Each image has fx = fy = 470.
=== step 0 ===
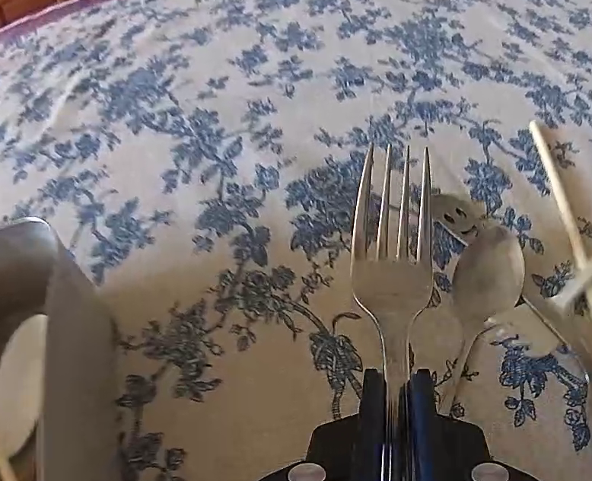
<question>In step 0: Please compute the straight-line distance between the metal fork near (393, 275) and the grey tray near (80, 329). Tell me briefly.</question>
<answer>Estimated: 117mm.</answer>
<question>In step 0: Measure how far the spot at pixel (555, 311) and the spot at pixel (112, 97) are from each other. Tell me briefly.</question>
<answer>Roughly 338mm.</answer>
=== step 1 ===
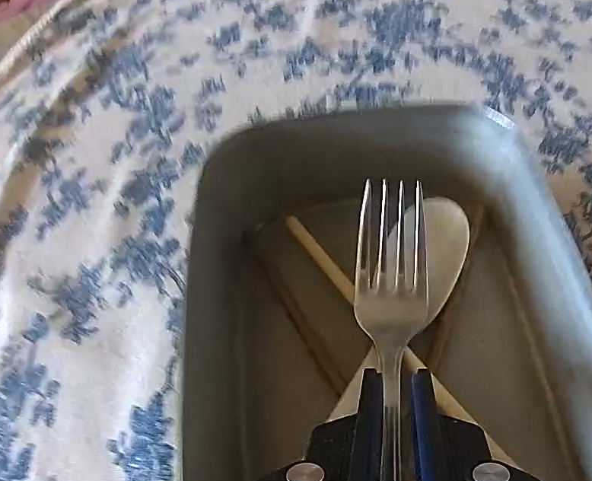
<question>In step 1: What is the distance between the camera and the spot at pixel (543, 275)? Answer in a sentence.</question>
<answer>It's 151mm away.</answer>
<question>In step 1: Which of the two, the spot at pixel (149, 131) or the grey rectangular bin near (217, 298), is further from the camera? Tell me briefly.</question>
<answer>The spot at pixel (149, 131), I'd say.</answer>
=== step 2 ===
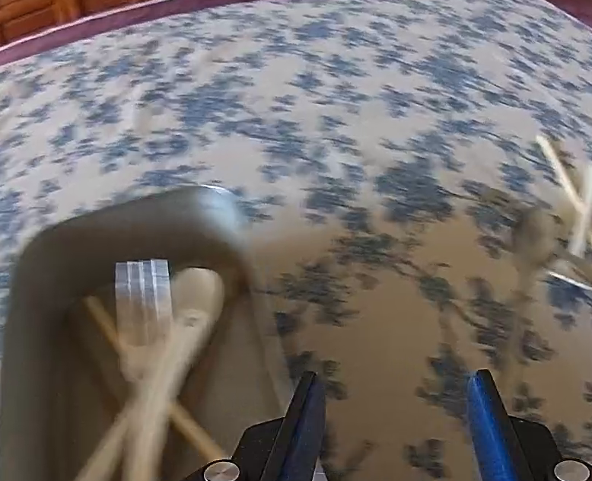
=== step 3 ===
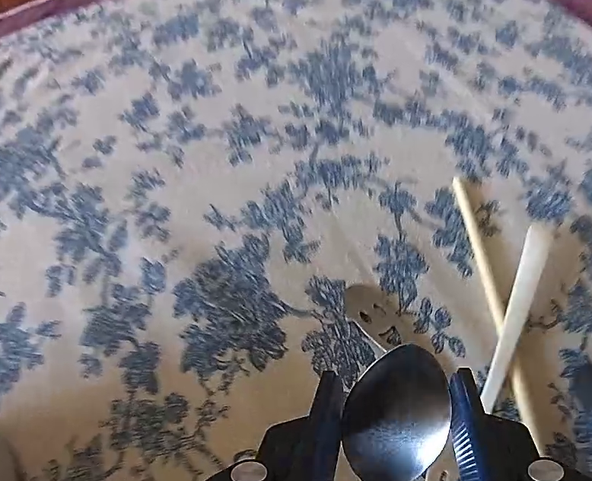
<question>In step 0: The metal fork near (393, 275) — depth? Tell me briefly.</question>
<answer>Roughly 157mm from the viewpoint.</answer>
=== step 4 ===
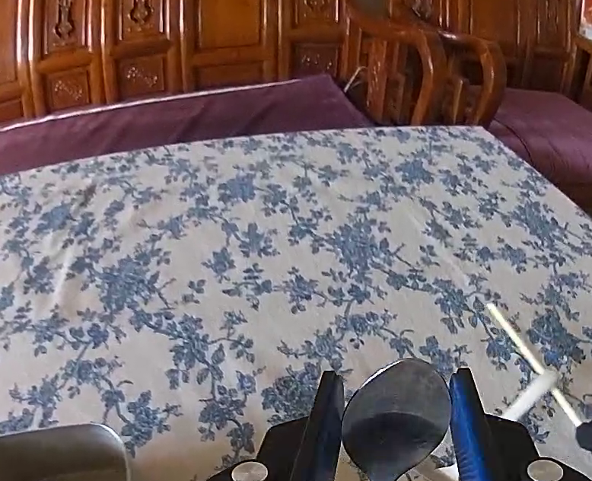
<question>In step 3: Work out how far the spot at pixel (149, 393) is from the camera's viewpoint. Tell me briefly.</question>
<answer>About 177mm.</answer>
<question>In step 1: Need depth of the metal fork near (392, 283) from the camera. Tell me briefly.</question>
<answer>Roughly 155mm from the viewpoint.</answer>
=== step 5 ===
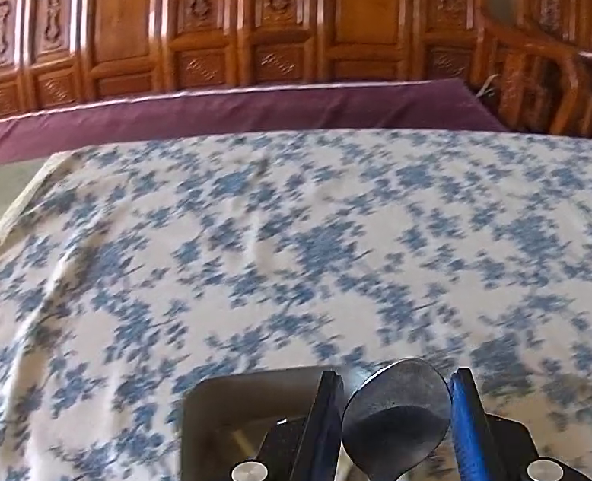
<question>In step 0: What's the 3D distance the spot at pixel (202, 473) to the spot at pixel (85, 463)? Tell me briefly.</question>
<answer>roughly 44mm</answer>
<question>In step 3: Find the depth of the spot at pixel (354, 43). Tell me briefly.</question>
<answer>357mm from the camera.</answer>
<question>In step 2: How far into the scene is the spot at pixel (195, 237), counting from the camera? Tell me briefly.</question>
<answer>Looks like 248mm.</answer>
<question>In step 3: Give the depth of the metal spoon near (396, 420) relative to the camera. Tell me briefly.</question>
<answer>Depth: 118mm.</answer>
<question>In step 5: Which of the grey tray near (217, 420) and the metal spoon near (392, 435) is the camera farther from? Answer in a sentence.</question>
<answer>The more distant is the grey tray.</answer>
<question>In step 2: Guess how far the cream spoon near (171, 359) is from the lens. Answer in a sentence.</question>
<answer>The cream spoon near (171, 359) sits about 191mm away.</answer>
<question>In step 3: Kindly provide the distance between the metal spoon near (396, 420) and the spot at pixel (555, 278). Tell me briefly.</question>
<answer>Around 132mm.</answer>
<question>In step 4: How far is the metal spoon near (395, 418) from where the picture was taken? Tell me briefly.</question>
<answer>About 119mm.</answer>
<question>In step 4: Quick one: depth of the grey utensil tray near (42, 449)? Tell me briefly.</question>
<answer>Somewhere near 243mm.</answer>
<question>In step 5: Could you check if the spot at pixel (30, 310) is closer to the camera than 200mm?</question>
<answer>No.</answer>
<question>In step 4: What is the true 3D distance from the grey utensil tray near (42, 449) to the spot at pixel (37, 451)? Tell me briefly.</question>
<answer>Just about 5mm.</answer>
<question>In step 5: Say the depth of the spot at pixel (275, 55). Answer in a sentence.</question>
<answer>I'd estimate 1252mm.</answer>
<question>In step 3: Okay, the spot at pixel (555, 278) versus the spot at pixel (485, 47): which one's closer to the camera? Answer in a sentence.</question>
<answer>The spot at pixel (555, 278) is nearer.</answer>
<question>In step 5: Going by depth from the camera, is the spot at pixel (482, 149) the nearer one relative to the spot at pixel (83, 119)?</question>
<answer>Yes.</answer>
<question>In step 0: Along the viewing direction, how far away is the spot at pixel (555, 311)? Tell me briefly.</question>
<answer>171mm or so.</answer>
